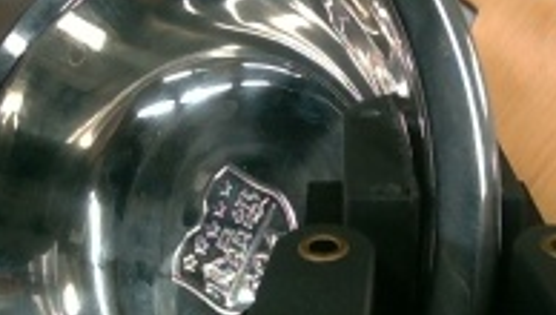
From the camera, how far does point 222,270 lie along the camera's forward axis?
136 mm

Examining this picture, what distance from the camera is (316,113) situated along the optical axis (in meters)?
0.127

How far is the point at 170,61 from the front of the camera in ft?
0.501

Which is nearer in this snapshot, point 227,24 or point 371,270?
point 371,270

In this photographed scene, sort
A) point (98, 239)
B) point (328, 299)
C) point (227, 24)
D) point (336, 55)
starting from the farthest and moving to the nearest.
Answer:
point (98, 239) → point (227, 24) → point (336, 55) → point (328, 299)

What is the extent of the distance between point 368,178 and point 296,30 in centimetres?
5.7

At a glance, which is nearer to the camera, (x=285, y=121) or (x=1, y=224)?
(x=285, y=121)

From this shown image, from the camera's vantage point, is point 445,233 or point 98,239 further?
point 98,239

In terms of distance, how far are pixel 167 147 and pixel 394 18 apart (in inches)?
3.31

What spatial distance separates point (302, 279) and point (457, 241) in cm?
2.0

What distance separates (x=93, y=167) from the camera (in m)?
0.164

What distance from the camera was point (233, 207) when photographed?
0.138m

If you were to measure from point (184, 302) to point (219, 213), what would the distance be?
21 mm

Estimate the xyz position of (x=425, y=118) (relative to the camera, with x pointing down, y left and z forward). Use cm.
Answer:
(-0.5, -1.9, 7.7)

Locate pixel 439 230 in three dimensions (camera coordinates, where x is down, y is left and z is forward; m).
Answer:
(0.009, -0.020, 0.074)

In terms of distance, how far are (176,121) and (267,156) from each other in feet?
0.099

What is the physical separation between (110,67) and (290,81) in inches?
2.09

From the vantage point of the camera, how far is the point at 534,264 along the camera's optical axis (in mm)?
66

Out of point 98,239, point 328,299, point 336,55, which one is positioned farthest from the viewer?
point 98,239

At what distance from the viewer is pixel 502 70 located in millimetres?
140

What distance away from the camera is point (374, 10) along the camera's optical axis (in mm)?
92

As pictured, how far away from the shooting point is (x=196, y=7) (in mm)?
142

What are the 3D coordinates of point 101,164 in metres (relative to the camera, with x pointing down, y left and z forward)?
(0.001, 0.043, 0.164)
